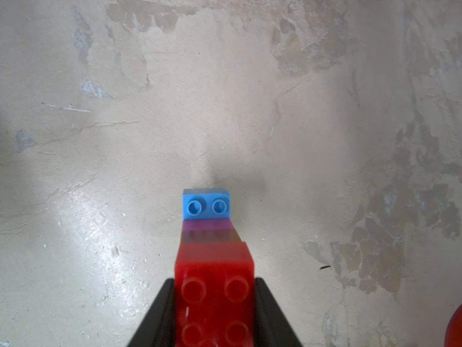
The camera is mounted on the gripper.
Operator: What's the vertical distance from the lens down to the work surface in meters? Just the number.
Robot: 0.204
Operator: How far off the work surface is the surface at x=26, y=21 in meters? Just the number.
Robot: 0.000
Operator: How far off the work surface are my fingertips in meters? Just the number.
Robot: 0.113
